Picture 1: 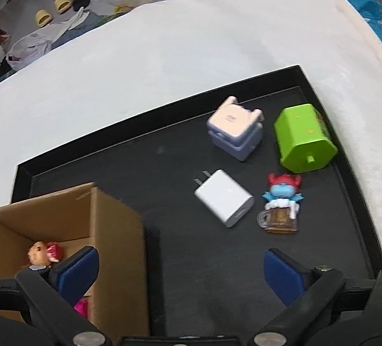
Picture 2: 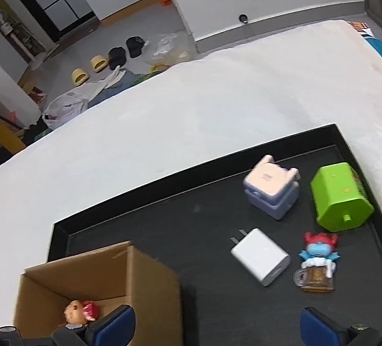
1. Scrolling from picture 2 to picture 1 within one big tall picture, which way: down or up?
down
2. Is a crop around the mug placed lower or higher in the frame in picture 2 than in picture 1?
lower
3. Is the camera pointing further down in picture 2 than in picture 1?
no
